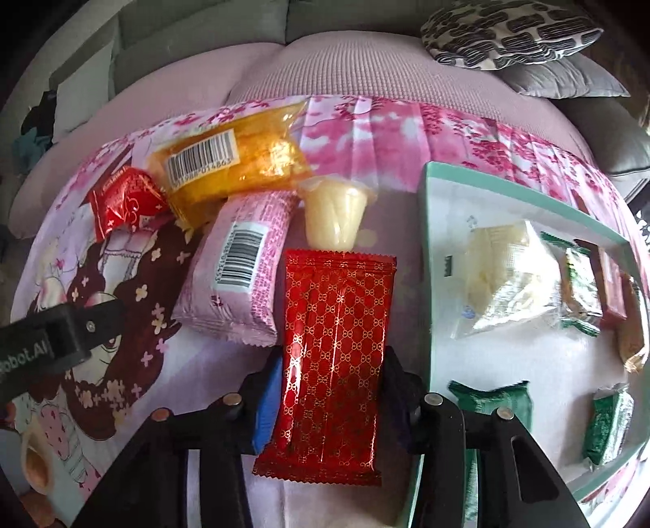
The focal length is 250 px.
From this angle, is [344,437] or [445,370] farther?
[445,370]

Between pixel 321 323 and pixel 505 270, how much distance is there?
8.8 centimetres

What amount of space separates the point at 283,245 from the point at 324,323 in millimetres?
51

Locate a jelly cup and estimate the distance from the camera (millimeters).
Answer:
[334,212], 128 millimeters

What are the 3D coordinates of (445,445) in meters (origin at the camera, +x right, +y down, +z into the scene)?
(0.032, 0.044, 0.054)

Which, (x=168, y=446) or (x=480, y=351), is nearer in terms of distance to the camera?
(x=168, y=446)

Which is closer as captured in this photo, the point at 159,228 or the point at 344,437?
the point at 344,437

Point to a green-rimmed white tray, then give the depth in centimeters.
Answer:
(426, 259), 11.9 centimeters

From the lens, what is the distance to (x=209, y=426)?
61 millimetres

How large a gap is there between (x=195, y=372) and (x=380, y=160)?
0.201 m

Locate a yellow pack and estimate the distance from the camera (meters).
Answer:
[232,166], 0.118 meters

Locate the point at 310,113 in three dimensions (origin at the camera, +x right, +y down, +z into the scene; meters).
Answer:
(-0.020, -0.181, 0.215)

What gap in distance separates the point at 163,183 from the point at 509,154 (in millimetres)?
317

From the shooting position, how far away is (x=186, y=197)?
0.124 meters

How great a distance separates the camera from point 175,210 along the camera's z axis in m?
0.135

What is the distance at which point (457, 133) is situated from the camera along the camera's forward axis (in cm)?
20.1

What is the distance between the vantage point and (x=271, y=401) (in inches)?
3.38

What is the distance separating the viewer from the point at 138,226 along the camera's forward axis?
16.2 cm

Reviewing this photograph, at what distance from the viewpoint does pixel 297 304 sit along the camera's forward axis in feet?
0.376

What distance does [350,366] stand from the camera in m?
0.104

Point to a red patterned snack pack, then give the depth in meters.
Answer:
[332,345], 0.107 meters

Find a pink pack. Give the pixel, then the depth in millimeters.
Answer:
(239,268), 113 millimeters

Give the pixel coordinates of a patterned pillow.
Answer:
[503,27]
